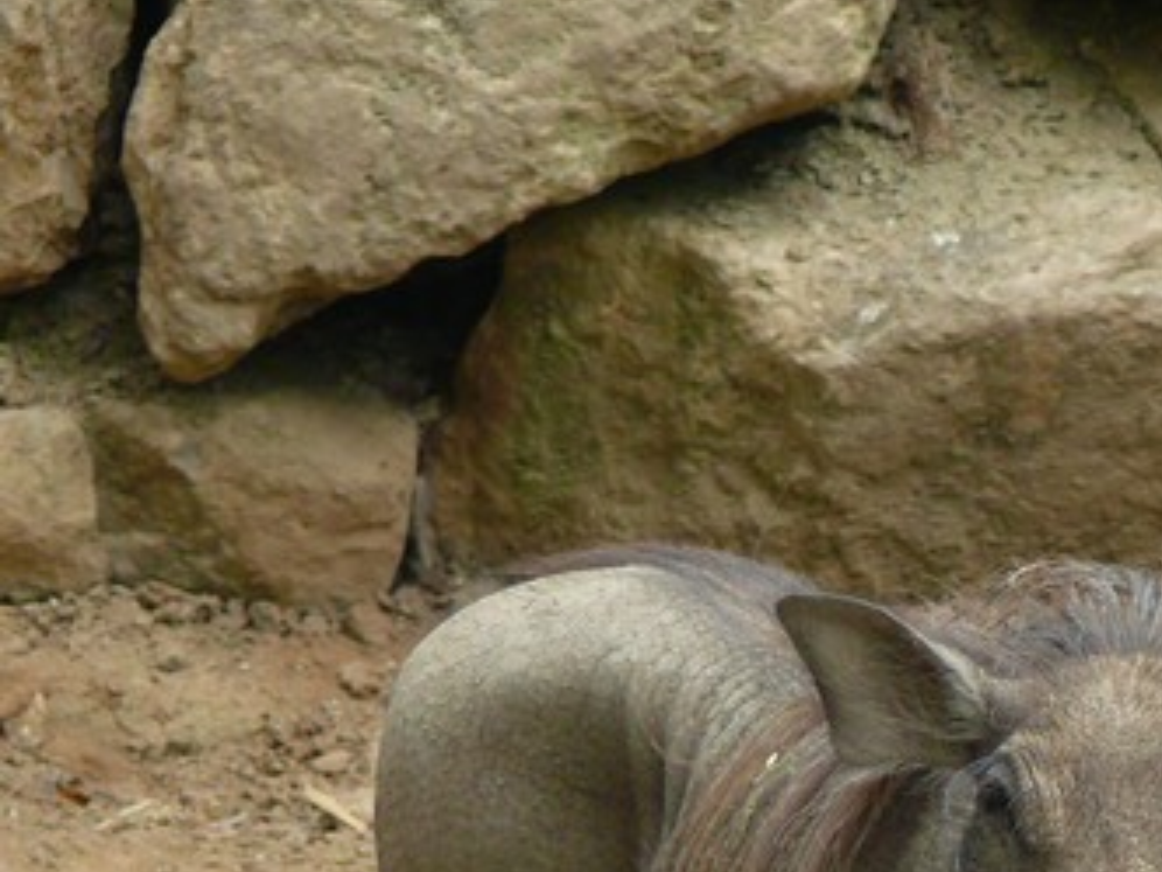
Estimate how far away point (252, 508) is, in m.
14.676
